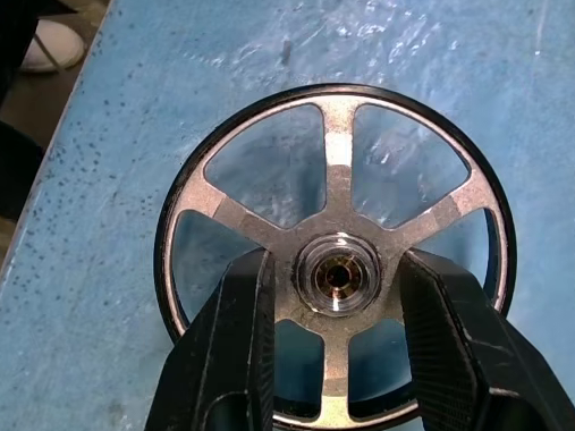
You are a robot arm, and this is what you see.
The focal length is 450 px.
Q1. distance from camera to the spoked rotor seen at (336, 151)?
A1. It's roughly 9.2 centimeters from the lens.

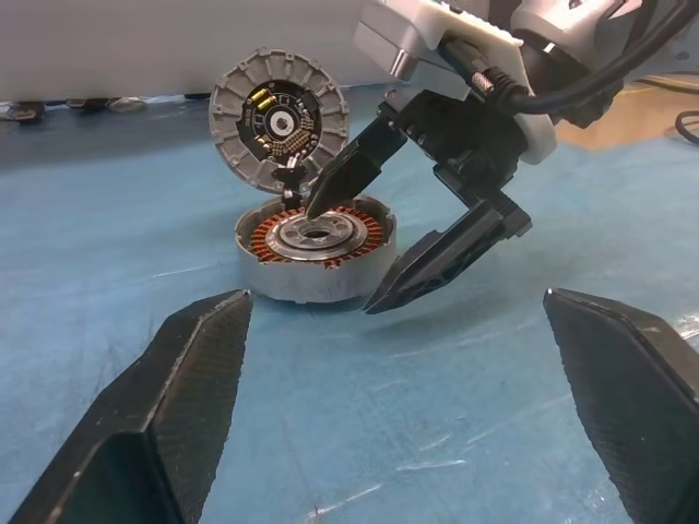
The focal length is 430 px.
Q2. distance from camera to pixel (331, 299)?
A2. It's roughly 22.8 centimeters from the lens.

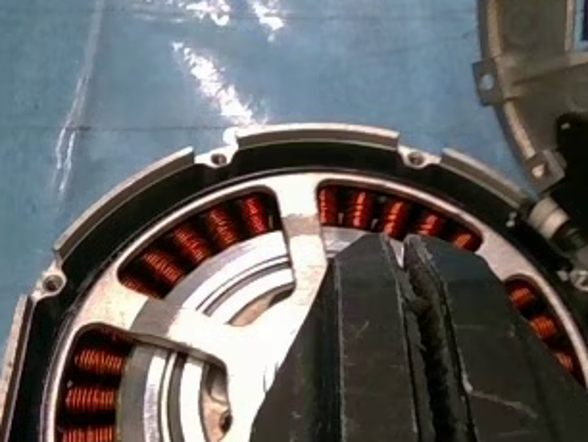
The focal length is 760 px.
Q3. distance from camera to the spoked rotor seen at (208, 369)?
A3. It's roughly 11.4 centimeters from the lens.

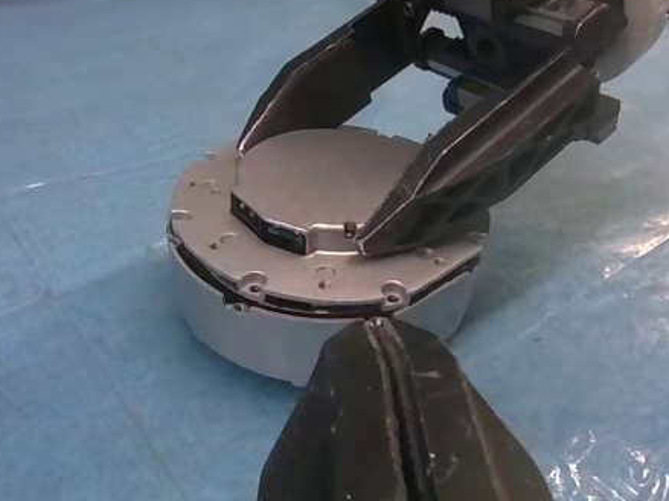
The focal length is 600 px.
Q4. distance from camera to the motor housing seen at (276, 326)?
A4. It's roughly 14.9 centimeters from the lens.

